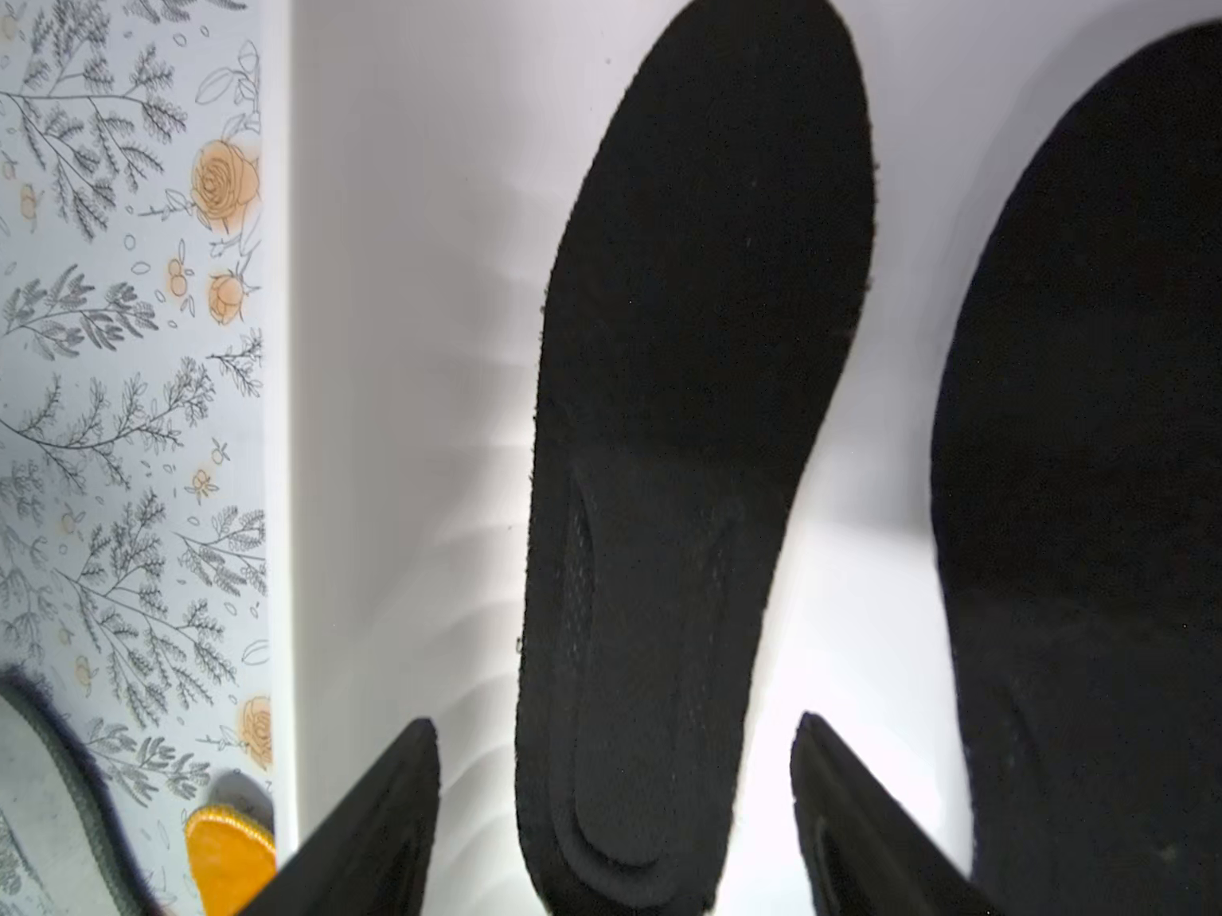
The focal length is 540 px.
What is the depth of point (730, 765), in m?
0.142
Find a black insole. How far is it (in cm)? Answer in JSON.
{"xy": [711, 261], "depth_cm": 12.4}
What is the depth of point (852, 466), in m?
0.129
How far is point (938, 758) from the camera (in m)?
0.129
